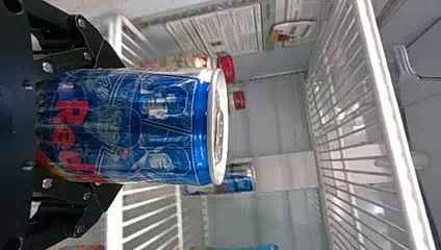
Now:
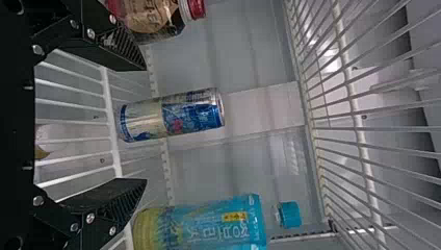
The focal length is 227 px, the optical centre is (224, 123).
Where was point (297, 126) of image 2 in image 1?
[313, 188]
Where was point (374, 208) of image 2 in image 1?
out of view
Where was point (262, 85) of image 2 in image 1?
[285, 152]
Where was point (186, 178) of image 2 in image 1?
[220, 222]
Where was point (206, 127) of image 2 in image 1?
[242, 190]
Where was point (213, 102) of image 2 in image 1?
[248, 174]
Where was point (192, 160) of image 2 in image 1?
[226, 208]
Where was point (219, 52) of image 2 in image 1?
[252, 123]
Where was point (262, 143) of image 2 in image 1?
[284, 198]
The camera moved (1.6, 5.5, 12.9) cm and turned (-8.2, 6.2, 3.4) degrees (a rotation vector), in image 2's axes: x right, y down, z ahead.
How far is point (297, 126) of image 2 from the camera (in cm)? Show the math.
In image 1: (313, 188)
Lens distortion: small
Corrected for the turn = (313, 188) rotated by (8.2, -6.2, -3.4) degrees = (286, 148)
Shift in y = 148 − 126 = 22 px
Pixels from centre = 148 − 123 = 25 px
Depth = (focal length × move down − pixels from centre × move ahead) ÷ shift = (227 × 5.5 − 25 × 12.9) ÷ 22 = (1248.5 − 322.5) ÷ 22 = 926 ÷ 22 = 42.1 cm
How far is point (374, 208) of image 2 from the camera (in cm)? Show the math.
In image 1: out of view, so can't triangulate
Depth by eye ≈ 23.2 cm
